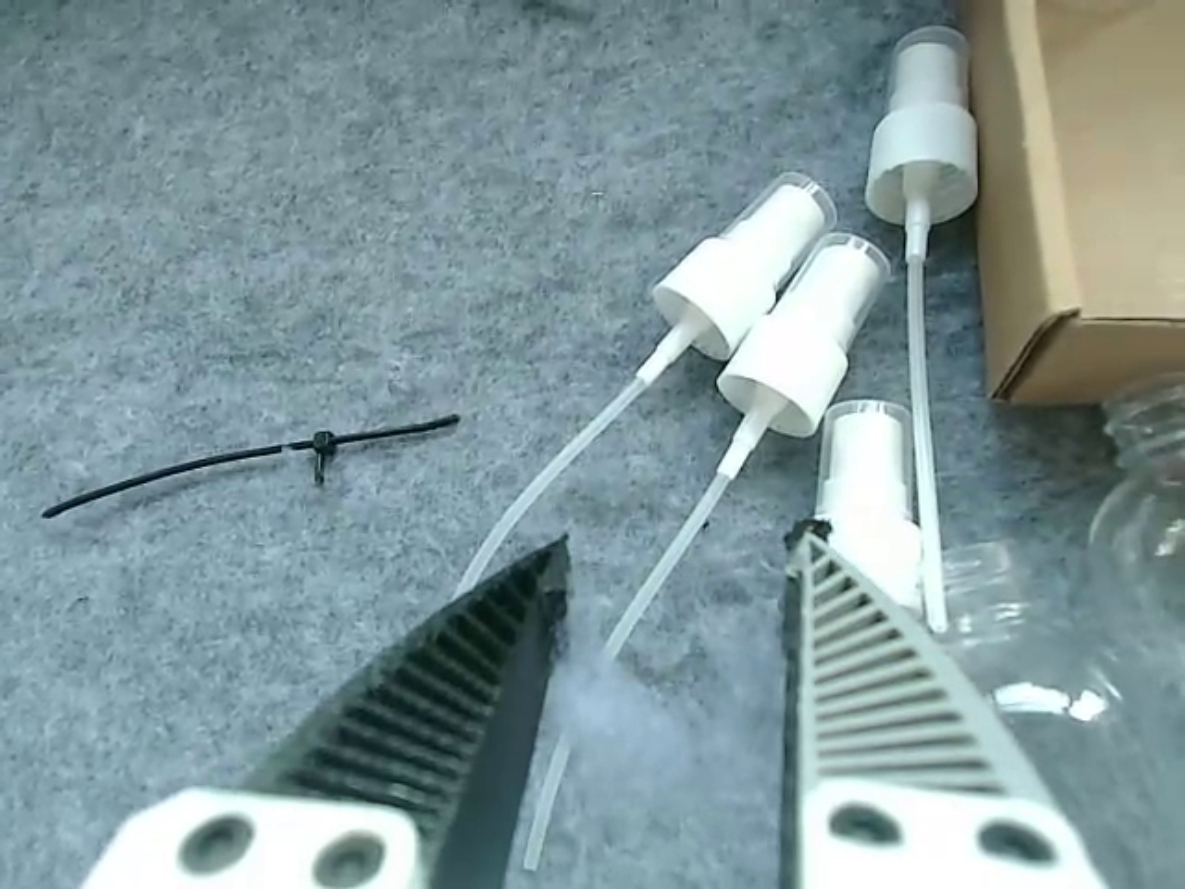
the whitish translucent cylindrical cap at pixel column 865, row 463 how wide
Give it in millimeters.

17 mm

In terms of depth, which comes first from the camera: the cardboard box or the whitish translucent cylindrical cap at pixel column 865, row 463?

the whitish translucent cylindrical cap

